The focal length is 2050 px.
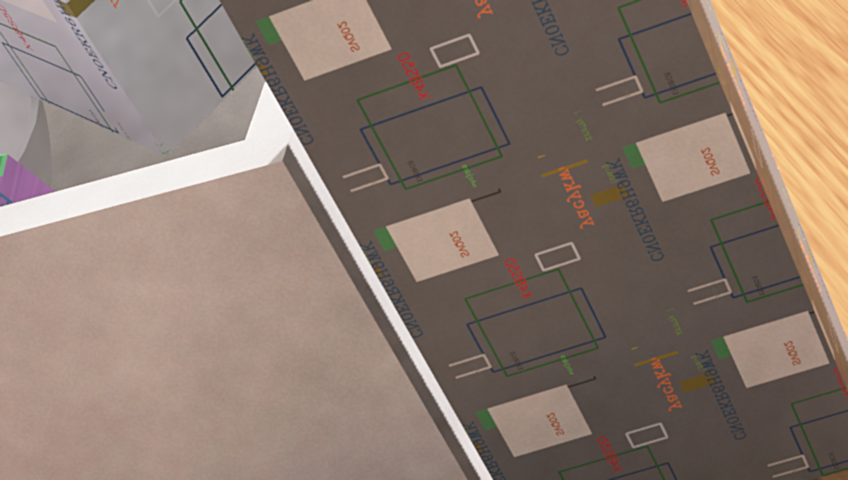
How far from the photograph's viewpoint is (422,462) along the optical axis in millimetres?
504

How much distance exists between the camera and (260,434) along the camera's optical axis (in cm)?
50.6

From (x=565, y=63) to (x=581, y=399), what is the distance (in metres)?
0.090

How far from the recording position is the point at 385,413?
19.49 inches

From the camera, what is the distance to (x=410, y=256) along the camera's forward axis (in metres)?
0.441

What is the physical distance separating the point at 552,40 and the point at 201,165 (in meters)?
0.096

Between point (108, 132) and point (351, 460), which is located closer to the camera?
point (351, 460)

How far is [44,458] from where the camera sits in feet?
1.719

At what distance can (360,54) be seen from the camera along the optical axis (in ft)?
1.346

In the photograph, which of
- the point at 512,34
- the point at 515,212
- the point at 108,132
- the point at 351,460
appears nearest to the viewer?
the point at 512,34

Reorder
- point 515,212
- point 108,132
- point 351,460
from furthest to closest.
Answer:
point 108,132
point 351,460
point 515,212

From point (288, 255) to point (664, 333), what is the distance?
87 mm

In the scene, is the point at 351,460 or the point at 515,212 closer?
the point at 515,212

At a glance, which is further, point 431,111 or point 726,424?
point 726,424

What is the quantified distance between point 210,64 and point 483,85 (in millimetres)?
210

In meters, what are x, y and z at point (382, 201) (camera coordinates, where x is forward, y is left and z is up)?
(0.433, 0.009, 0.008)

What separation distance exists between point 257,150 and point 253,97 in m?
0.273

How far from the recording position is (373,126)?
16.57 inches

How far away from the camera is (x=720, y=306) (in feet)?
1.469

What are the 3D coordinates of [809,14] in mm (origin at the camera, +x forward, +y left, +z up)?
(627, -118, 69)

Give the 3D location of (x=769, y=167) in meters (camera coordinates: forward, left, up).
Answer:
(0.453, -0.076, 0.016)

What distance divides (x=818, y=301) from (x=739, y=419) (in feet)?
0.106

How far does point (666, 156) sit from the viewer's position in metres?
0.424
